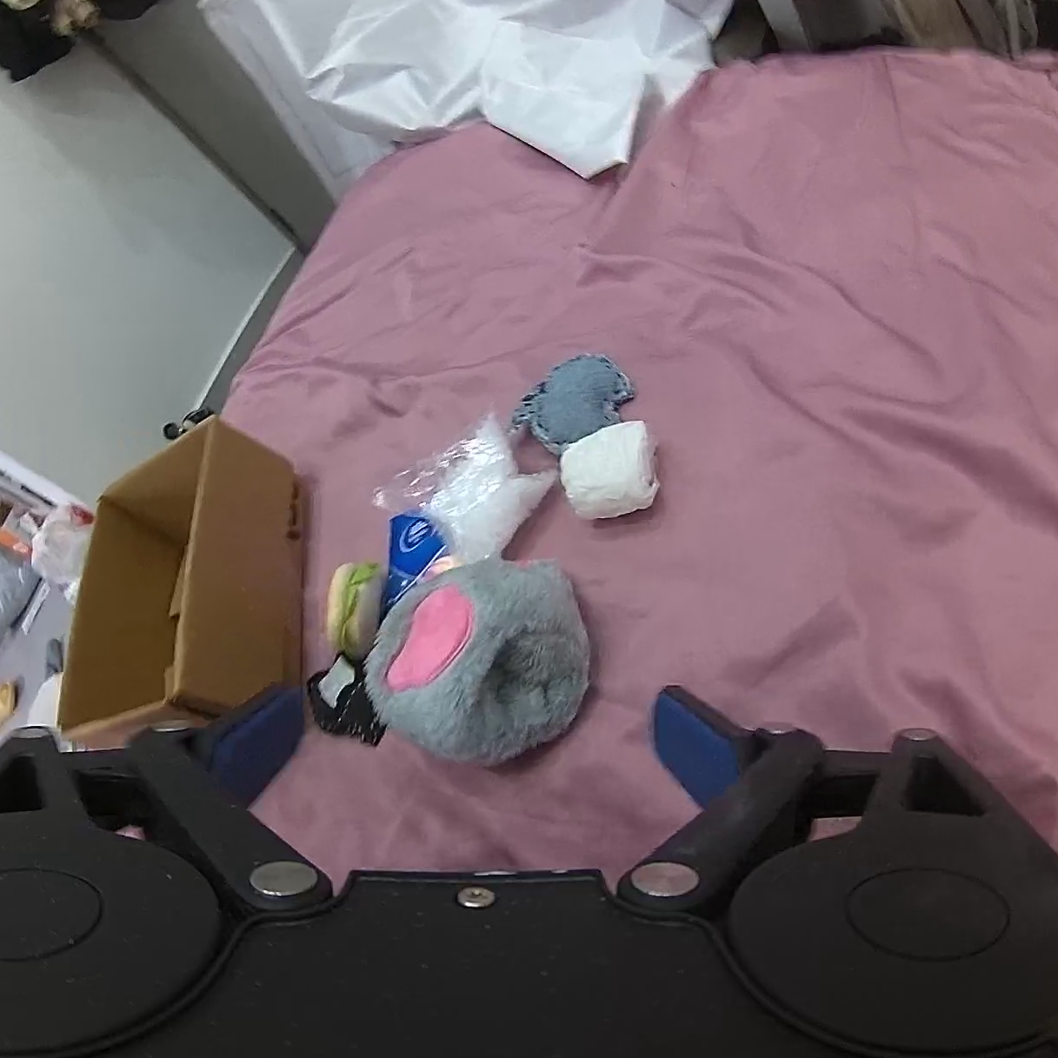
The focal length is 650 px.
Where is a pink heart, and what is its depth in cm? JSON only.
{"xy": [431, 640], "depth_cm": 25.9}
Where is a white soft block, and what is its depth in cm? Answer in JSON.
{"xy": [611, 481], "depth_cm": 29.2}
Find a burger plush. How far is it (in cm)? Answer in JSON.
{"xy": [355, 607], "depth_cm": 33.0}
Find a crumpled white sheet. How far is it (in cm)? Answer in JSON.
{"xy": [485, 50], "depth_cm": 57.9}
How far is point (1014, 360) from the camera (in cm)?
22.3
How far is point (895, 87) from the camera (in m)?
0.320
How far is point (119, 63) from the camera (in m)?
1.103
